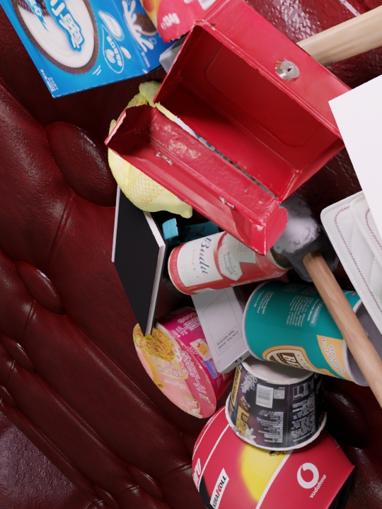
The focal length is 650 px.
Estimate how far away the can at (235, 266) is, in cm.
77.0
